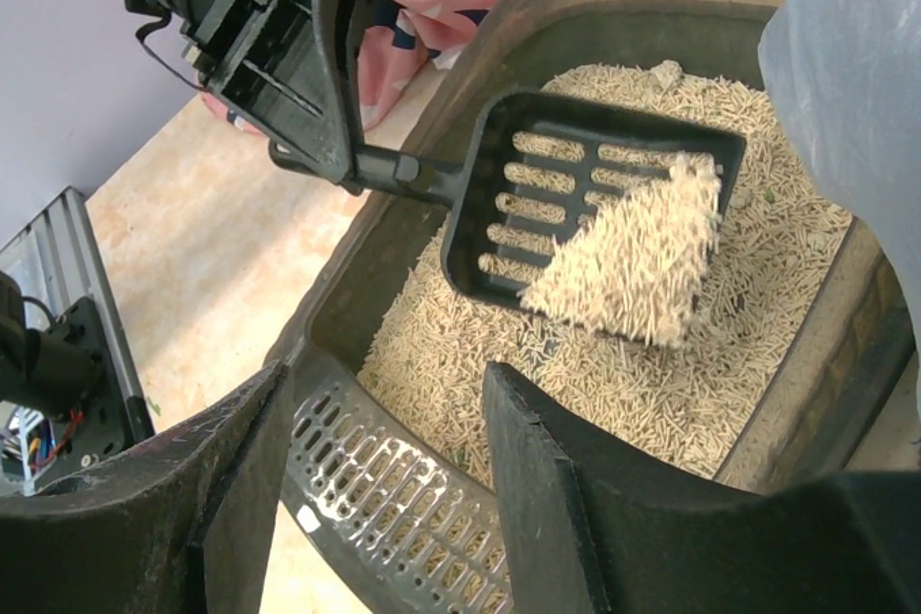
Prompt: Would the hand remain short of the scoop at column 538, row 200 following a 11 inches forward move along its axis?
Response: No.

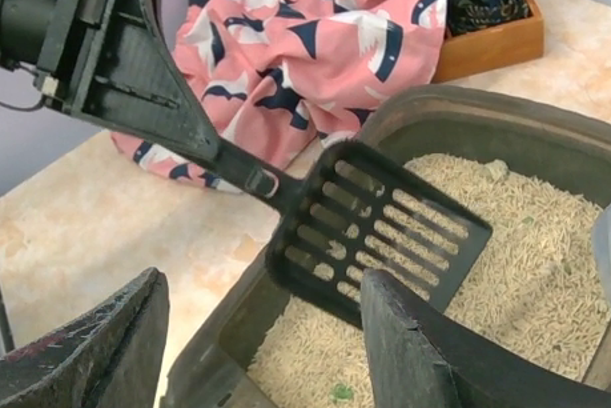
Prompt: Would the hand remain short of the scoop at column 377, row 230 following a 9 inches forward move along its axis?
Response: No.

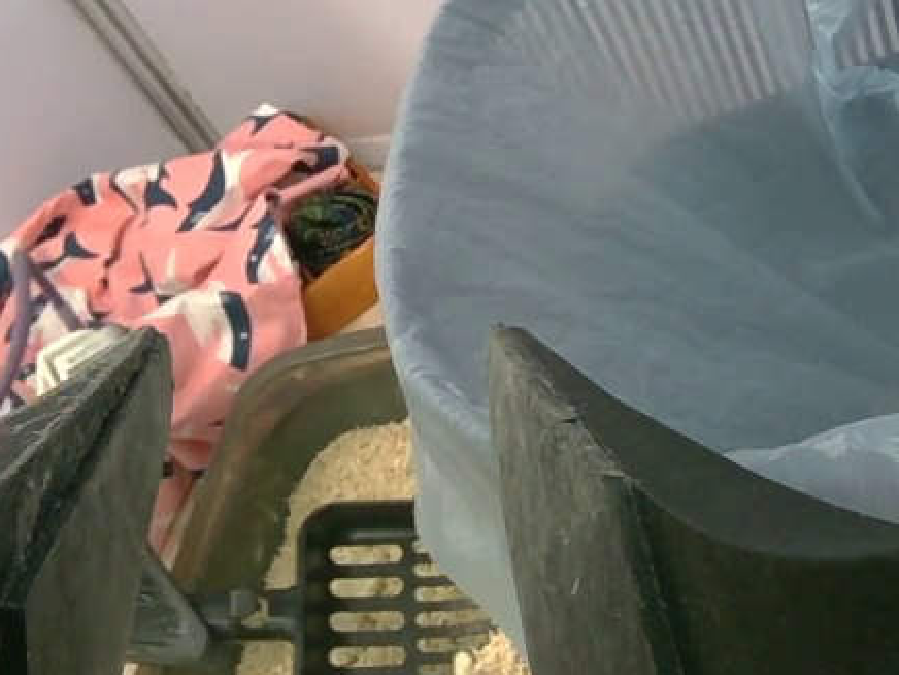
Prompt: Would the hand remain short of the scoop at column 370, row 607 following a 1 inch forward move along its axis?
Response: Yes.

